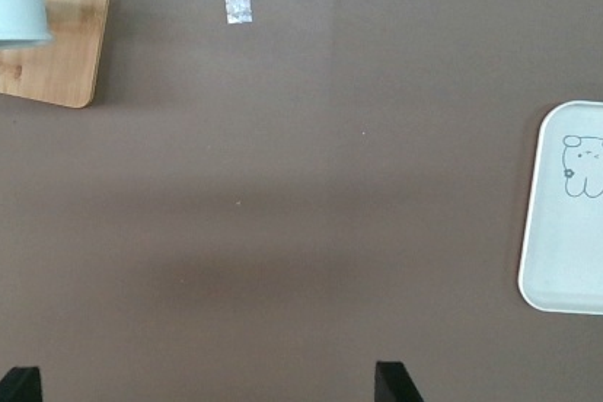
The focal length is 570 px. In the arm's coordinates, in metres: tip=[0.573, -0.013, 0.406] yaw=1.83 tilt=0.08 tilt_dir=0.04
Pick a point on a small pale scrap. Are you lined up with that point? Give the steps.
Small pale scrap: pixel (239, 6)
Going straight down, the gripper lands at: (244, 158)
Offset right in the image ≈ -0.003 m
Offset up in the image ≈ 0.150 m
Image right, in the arm's axes = (cos(yaw), sin(yaw)) = (cos(1.83), sin(1.83)) = (-0.256, 0.967)
Image up, in the arm's axes = (-sin(yaw), cos(yaw)) = (-0.967, -0.256)
Move = offset right * image right + offset up * image up = -0.003 * (-0.256, 0.967) + 0.150 * (-0.967, -0.256) = (-0.144, -0.041) m
New position = tip + move = (0.573, -0.013) + (-0.144, -0.041) = (0.429, -0.054) m
Length of the move = sqrt((-0.144)^2 + (-0.041)^2) = 0.150 m
Lined up (within 0.02 m)? 0.150 >= 0.02, so no
